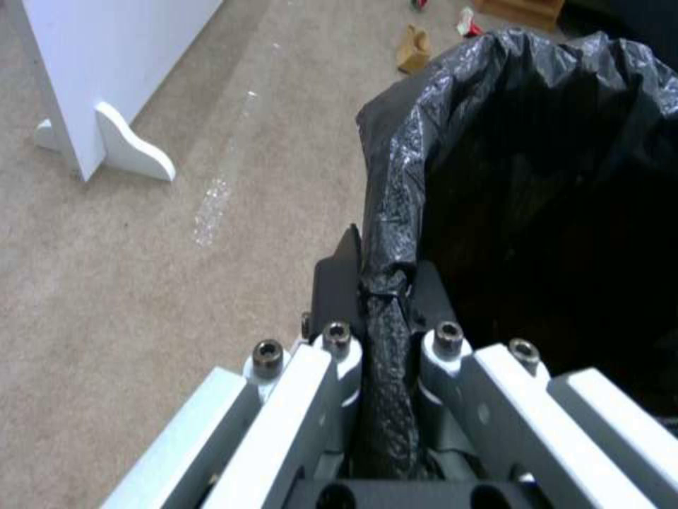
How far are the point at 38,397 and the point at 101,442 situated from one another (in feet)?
0.36

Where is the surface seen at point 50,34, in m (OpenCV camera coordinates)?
(-0.469, -0.265, 0.550)

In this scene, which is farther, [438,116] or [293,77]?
[293,77]

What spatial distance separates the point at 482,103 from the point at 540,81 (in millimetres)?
28

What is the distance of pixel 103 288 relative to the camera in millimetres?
602

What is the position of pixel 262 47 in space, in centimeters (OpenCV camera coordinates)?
(-26.0, -51.7, 114.3)

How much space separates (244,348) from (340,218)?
0.32 metres

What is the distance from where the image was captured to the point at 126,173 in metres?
0.75

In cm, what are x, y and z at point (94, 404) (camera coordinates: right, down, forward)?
(-36.6, 16.8, 50.6)

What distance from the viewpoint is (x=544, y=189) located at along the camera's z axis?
7.10 inches

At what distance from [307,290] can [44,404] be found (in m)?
0.42

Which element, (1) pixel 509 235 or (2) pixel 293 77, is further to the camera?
(2) pixel 293 77

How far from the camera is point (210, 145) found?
2.773ft

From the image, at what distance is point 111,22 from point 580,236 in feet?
2.75

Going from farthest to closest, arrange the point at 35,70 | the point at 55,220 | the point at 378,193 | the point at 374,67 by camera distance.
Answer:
the point at 374,67 → the point at 55,220 → the point at 35,70 → the point at 378,193

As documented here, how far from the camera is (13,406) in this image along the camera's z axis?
48.6 centimetres

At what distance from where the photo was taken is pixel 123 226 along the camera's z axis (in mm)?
676

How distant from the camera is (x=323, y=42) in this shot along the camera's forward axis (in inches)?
48.98

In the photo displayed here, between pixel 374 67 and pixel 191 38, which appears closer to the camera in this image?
pixel 191 38

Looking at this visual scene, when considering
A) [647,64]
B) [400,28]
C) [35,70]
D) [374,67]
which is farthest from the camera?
[400,28]

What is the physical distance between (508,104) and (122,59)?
834 millimetres

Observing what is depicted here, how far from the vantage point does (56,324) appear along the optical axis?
21.86 inches

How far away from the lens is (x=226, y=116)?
91.6cm
